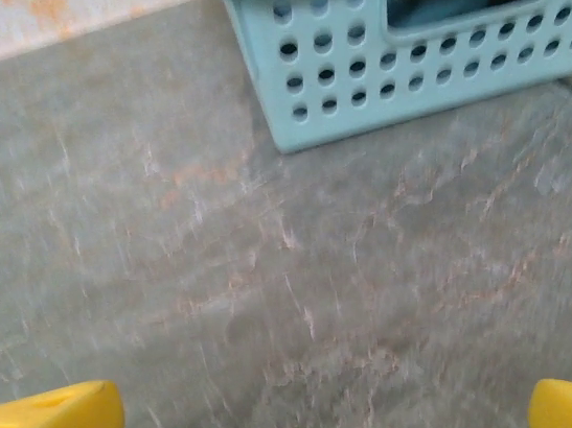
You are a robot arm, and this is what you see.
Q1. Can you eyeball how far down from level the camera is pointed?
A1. 45 deg

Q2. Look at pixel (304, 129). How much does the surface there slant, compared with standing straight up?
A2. 3 deg

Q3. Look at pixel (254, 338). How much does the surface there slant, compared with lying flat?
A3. 0 deg

